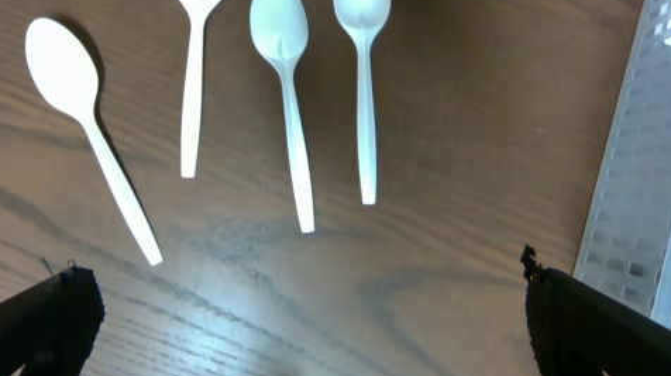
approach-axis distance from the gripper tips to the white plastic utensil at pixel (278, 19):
23 centimeters
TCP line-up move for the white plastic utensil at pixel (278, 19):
Left: 2 centimeters; up: 1 centimeter
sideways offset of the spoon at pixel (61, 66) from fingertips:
Left: 15 centimeters
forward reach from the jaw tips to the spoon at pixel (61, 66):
20 centimeters
